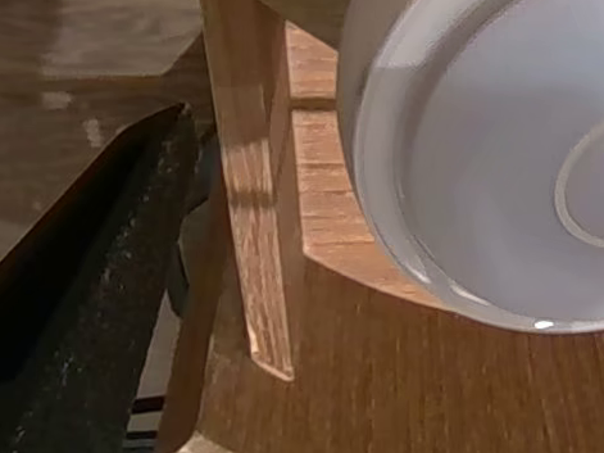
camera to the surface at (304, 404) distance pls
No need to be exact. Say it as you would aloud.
thirty centimetres
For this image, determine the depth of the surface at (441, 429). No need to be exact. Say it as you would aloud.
thirty-three centimetres
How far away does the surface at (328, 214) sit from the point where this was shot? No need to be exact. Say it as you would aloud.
thirty-four centimetres
